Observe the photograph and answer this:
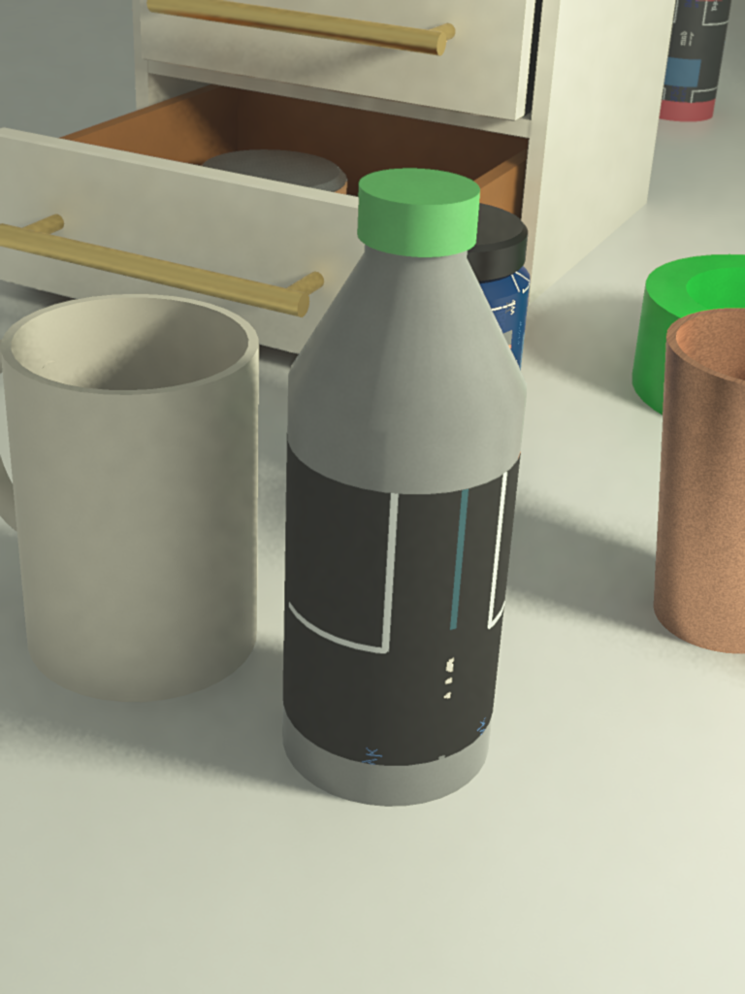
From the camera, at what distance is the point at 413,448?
349 mm

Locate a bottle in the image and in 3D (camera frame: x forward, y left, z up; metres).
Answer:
(400,507), at (0.357, -0.007, -0.003)

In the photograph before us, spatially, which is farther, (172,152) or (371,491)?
(172,152)

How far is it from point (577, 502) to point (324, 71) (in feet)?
0.986

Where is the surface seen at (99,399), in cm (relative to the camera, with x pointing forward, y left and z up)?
(39.1, 7.6, 2.7)

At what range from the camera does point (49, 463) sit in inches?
16.03

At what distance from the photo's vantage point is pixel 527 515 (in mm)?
556

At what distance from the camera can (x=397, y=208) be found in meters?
0.338

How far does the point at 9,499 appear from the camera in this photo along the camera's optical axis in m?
0.483

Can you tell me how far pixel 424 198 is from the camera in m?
0.340

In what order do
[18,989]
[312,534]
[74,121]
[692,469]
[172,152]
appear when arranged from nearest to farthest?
[18,989] → [312,534] → [692,469] → [172,152] → [74,121]

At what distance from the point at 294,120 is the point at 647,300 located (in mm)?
305

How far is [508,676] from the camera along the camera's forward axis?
0.463 metres

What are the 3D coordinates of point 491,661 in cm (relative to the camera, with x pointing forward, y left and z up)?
(40.1, -3.4, -4.7)

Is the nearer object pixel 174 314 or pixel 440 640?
pixel 440 640

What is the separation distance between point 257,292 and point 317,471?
0.264 metres

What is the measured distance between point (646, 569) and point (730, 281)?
215 millimetres

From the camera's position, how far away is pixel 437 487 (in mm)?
356
